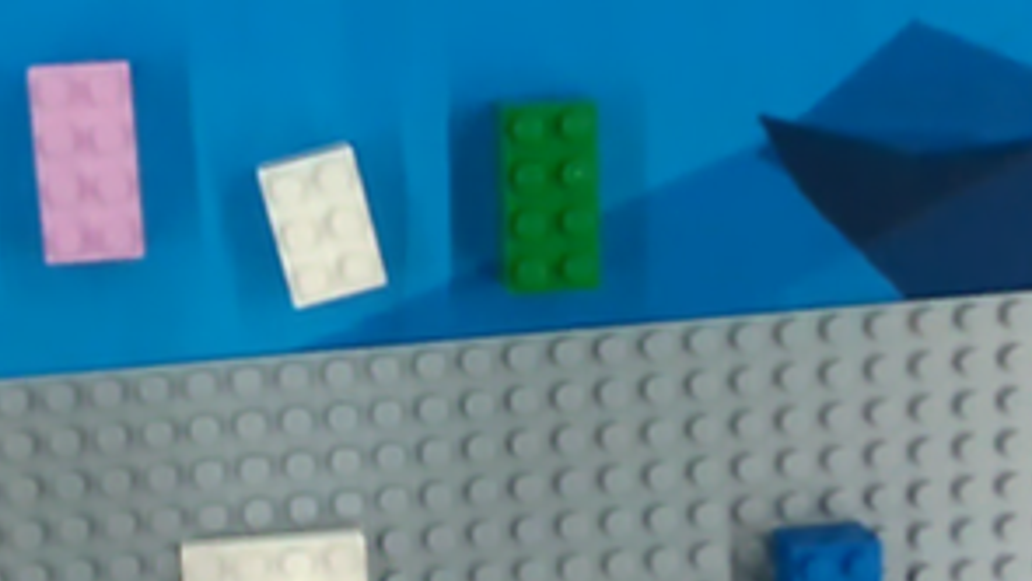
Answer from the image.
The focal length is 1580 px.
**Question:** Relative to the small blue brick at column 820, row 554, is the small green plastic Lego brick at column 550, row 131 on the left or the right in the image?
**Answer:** Left.

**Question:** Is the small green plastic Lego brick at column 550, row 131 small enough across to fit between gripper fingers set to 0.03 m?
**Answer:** Yes.

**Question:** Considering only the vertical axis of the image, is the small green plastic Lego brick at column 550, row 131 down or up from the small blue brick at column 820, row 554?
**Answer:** Up.

